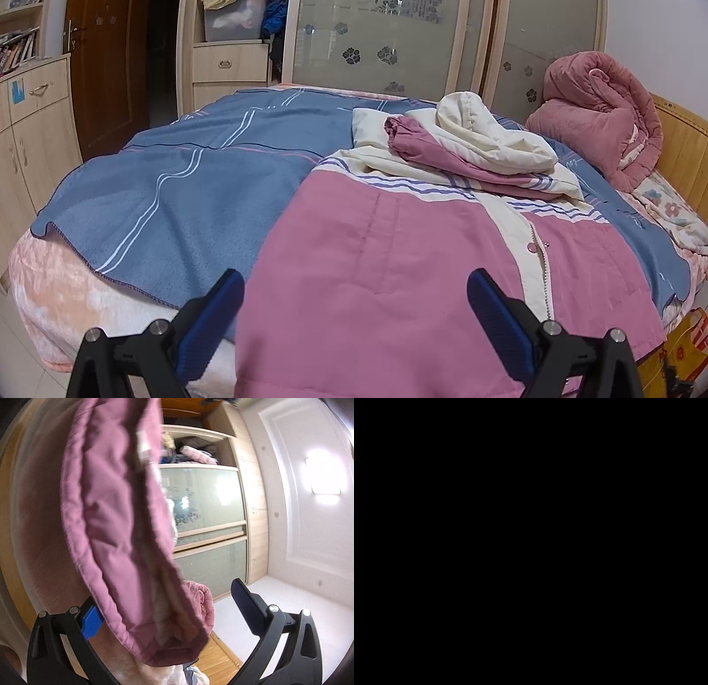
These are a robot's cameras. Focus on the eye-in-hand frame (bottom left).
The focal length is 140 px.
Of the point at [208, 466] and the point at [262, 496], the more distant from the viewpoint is the point at [262, 496].
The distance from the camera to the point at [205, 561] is 1.63 m.
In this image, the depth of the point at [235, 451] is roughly 1.54 m.
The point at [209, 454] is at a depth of 1.64 m.
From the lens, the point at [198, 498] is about 1.50 m away.
